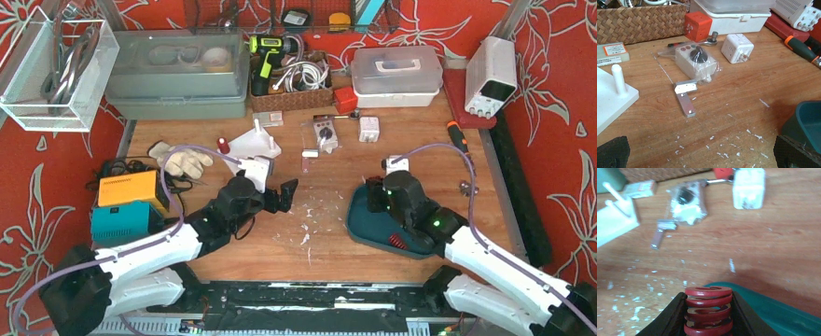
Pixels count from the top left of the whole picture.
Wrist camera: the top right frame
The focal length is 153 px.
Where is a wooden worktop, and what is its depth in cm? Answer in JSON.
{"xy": [740, 103], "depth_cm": 32.0}
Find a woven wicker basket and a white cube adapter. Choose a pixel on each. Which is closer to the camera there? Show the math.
Woven wicker basket: pixel (627, 21), depth: about 31.9 cm
White cube adapter: pixel (737, 48), depth: about 36.8 cm
Comparison: 31.9 < 36.8
Closer: woven wicker basket
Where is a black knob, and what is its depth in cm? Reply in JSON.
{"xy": [699, 55], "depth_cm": 31.0}
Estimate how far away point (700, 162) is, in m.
0.226
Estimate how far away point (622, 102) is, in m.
0.246
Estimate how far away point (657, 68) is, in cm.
33.8
